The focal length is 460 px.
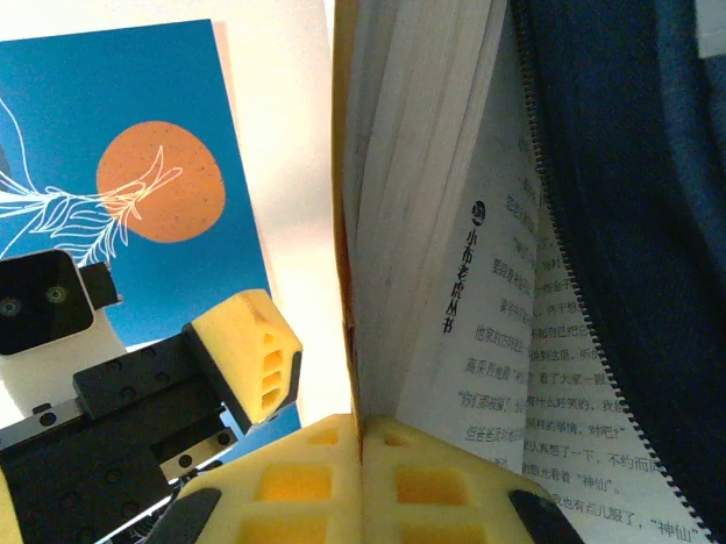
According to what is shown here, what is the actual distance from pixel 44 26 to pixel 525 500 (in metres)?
0.672

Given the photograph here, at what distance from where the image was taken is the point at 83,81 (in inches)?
21.25

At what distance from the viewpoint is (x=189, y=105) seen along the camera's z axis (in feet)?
1.902

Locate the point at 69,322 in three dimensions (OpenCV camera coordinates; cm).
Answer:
(-13.8, 2.4, 21.1)

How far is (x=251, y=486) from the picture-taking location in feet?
0.212

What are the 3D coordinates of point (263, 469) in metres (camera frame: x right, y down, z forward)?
(-0.015, 0.030, 0.070)

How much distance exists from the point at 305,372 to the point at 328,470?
723 mm

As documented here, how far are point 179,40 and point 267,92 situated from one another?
118mm

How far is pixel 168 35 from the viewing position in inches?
21.52

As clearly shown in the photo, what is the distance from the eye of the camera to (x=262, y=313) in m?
0.184

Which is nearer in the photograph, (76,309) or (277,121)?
(76,309)

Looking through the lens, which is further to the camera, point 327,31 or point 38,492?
point 327,31

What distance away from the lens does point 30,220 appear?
0.576m

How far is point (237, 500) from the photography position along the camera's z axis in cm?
6.0

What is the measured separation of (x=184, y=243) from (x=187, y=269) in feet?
0.127

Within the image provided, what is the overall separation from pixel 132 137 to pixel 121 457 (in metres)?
0.499

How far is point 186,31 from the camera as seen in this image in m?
0.551

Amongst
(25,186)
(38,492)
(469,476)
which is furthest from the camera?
(25,186)

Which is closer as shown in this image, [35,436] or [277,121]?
[35,436]

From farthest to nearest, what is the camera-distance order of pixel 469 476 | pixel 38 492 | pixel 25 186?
1. pixel 25 186
2. pixel 38 492
3. pixel 469 476

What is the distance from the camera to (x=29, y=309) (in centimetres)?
20.1

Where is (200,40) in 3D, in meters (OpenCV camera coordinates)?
(-0.200, -0.286, 0.557)

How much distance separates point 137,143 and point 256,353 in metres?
0.504
